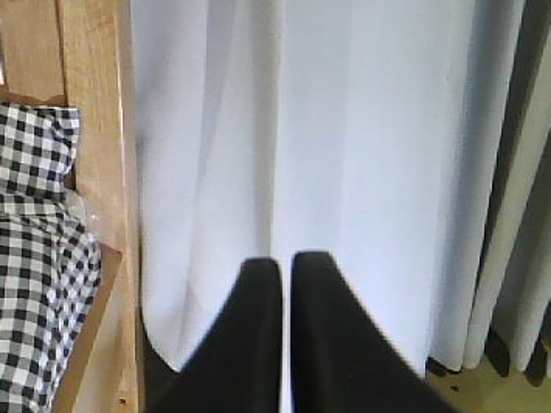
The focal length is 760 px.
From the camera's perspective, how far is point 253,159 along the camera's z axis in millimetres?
958

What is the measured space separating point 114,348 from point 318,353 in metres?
0.905

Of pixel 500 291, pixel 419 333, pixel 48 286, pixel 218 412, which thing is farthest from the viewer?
pixel 500 291

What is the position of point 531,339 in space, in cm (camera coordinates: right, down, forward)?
(41.9, 21.5, 129.7)

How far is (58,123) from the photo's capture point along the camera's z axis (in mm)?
844

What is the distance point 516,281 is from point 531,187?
7.43 inches

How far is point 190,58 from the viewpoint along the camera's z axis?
931mm

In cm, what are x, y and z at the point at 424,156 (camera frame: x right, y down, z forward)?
(18.7, -6.3, 96.0)

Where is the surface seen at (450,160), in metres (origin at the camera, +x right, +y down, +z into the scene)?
(0.221, -0.057, 0.965)

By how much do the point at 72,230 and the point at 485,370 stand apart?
842mm

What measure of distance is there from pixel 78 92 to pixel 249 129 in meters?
0.215

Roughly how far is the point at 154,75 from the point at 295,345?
0.857 m

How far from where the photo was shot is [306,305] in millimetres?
102

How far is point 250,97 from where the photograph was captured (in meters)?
0.922

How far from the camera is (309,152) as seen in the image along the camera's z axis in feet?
3.075

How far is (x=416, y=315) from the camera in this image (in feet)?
3.513

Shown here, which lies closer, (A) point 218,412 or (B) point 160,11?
(A) point 218,412

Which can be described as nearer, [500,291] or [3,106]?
[3,106]

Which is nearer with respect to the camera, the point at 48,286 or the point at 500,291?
the point at 48,286

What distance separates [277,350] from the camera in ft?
0.304

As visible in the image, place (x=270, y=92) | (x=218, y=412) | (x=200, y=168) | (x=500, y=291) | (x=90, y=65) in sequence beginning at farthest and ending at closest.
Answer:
(x=500, y=291), (x=200, y=168), (x=270, y=92), (x=90, y=65), (x=218, y=412)

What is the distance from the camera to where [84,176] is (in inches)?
35.12

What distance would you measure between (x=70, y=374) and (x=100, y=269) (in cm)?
15.1
